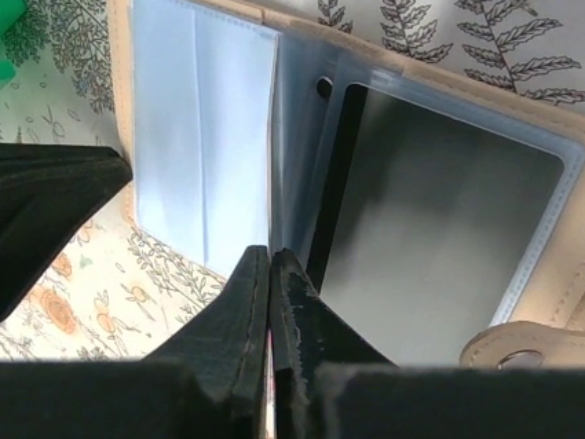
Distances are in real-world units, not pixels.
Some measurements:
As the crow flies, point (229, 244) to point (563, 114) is 112 mm.
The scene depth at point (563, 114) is 133 mm.
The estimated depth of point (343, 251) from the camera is 187 mm.
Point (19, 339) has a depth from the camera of 369 mm.
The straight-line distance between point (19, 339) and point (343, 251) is 268 mm.
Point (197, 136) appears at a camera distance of 190 mm.
